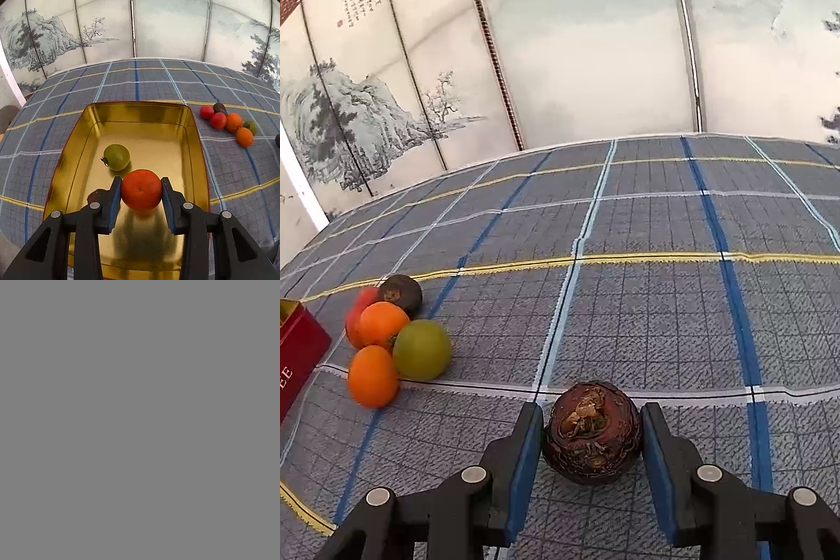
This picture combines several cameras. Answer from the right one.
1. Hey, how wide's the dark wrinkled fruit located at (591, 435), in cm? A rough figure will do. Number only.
4
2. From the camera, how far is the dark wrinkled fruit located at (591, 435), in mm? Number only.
104
